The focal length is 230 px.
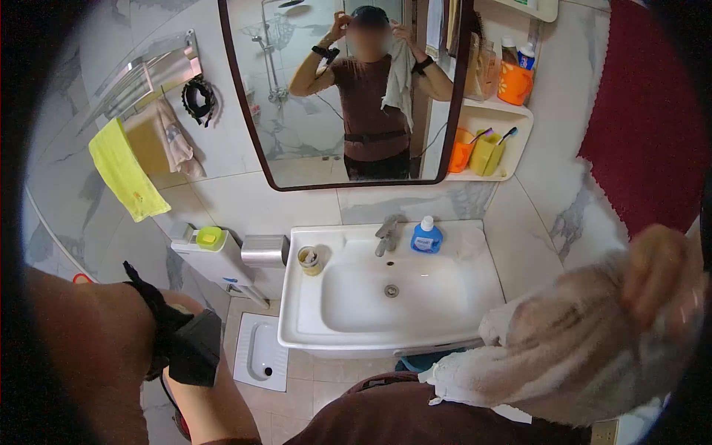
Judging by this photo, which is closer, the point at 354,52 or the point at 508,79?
the point at 508,79

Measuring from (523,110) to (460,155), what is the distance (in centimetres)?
22.0

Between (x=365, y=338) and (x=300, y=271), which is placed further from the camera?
(x=300, y=271)

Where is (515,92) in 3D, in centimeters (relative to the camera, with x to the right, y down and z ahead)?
(33.6, -29.8, 38.9)

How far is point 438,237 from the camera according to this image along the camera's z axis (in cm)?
81.7

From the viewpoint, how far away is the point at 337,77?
85.7cm

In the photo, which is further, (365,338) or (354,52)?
(354,52)

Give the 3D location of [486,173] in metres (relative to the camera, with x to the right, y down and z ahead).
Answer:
(0.338, -0.140, 0.599)

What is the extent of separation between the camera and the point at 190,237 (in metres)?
0.80

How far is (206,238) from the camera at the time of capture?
0.78 m

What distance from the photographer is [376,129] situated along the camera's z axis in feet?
3.01

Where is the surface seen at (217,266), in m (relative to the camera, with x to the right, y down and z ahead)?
(-0.750, 0.225, 0.920)

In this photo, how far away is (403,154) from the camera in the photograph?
1044 millimetres

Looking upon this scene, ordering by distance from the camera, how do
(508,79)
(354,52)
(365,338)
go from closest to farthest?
(508,79), (365,338), (354,52)

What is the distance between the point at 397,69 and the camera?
0.70 m

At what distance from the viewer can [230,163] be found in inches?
25.17

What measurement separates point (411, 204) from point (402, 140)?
32.3 cm

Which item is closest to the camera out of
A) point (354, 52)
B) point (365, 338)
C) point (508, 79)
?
point (508, 79)

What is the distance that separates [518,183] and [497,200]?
15.1 centimetres

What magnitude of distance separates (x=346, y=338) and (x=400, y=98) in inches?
35.59

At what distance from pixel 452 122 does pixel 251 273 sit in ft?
3.68

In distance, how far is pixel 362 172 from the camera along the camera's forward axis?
1.13 meters

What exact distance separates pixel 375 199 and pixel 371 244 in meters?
0.19
